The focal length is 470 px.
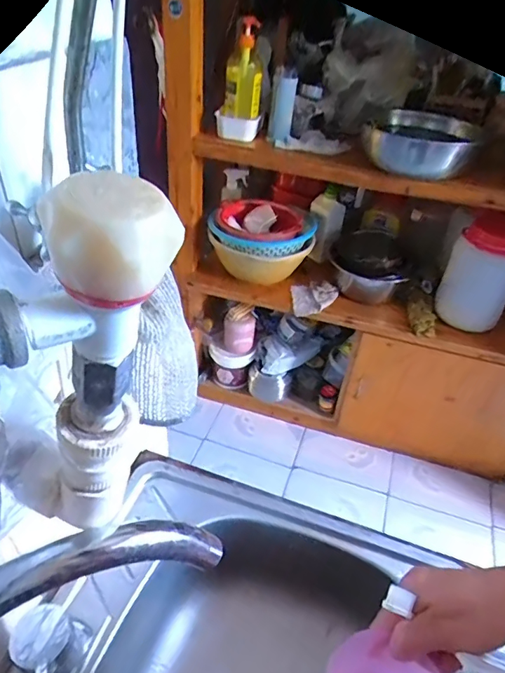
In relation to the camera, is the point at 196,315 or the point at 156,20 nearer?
the point at 156,20

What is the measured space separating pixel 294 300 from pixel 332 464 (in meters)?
0.542

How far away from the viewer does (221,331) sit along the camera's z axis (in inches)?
56.50

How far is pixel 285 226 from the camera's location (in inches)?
49.25

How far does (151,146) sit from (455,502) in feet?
4.238

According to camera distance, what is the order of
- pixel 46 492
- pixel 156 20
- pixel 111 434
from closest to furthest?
pixel 111 434 < pixel 46 492 < pixel 156 20

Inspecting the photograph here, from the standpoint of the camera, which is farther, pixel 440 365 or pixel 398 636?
pixel 440 365

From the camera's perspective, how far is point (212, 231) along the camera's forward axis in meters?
1.227

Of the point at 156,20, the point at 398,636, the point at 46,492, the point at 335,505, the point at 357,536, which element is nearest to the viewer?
the point at 46,492

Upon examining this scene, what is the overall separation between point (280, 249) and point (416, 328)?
1.352 ft

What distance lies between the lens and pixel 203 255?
1283mm

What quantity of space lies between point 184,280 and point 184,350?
1.079m

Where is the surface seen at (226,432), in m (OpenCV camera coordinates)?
(-0.082, 0.305, 1.494)

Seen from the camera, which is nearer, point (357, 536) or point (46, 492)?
point (46, 492)

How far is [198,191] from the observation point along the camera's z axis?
119.8cm

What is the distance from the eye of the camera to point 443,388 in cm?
126.8

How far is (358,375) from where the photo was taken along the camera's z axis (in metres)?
1.325

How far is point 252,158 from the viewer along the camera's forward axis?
3.585ft

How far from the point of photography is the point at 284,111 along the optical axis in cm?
104.7

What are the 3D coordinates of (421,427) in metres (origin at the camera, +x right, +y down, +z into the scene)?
(0.502, 0.272, 1.395)

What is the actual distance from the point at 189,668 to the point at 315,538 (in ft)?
0.718

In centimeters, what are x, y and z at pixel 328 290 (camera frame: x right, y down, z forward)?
(20.8, -12.6, 128.2)

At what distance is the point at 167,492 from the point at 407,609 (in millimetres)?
321
